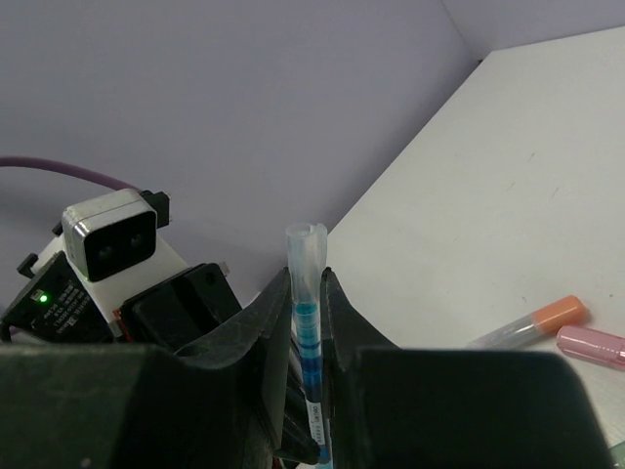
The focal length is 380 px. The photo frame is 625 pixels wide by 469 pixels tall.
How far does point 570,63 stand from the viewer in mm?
609

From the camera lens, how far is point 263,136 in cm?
73.0

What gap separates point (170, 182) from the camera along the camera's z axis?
687 millimetres

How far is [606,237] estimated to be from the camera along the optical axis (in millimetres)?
388

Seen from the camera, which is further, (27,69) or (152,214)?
(27,69)

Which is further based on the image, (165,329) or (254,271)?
(254,271)

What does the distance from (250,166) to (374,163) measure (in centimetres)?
27.2

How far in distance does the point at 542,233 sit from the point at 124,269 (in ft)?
1.43

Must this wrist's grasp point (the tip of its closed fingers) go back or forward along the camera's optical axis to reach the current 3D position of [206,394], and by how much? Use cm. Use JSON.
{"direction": "back", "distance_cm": 10.2}

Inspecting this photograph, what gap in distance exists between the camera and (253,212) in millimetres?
762

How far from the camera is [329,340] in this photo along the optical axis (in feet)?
0.27

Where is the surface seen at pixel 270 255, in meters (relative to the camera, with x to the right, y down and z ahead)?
(-0.106, 0.050, 0.799)

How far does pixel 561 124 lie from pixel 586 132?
0.153 ft

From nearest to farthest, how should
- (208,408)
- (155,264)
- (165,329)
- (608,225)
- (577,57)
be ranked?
1. (208,408)
2. (165,329)
3. (155,264)
4. (608,225)
5. (577,57)

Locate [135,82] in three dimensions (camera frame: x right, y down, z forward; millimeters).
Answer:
(-305, -245, 623)

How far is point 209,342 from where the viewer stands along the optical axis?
8.1cm

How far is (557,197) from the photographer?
0.46 metres

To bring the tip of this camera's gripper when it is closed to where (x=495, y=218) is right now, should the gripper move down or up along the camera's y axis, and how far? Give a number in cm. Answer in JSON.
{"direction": "up", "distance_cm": 3.7}

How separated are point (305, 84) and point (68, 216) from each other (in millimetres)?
614

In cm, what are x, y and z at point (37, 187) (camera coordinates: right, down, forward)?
(-44.9, -7.0, 60.0)

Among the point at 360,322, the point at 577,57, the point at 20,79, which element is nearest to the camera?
the point at 360,322

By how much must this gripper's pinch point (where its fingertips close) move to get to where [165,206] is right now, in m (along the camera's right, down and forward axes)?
(-0.089, -0.034, 0.083)

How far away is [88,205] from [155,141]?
0.50m

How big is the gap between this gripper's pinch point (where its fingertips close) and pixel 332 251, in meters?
0.59

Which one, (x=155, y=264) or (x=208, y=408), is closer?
(x=208, y=408)

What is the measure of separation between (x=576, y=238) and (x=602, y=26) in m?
0.42

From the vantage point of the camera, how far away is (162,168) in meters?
0.68
